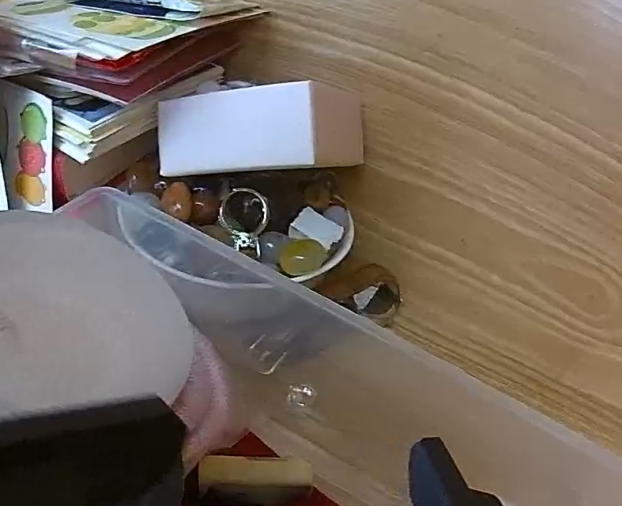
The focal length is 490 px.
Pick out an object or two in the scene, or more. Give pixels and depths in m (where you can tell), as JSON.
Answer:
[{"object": "clear box", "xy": [459, 389]}, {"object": "eraser", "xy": [254, 473], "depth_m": 0.148}]

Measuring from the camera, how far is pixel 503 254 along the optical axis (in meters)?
0.24

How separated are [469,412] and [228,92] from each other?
14.7cm

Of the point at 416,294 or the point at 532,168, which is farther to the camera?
the point at 416,294

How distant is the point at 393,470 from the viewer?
0.18 metres

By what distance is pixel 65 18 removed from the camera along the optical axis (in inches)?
6.25

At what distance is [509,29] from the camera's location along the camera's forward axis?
0.19 meters

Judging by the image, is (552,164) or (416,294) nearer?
(552,164)

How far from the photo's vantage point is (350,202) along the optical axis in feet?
0.87

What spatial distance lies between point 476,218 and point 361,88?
0.285ft

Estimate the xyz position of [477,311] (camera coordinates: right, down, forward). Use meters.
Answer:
(0.094, 0.031, 0.264)

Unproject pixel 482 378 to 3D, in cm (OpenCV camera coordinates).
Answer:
(10.0, 7.0, 26.3)

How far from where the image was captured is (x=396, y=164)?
24.5cm

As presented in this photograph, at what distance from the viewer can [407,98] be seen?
0.23 m

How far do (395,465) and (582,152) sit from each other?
0.17 m

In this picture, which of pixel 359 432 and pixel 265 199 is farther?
pixel 265 199

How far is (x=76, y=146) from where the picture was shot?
0.18m

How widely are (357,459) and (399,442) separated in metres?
0.03
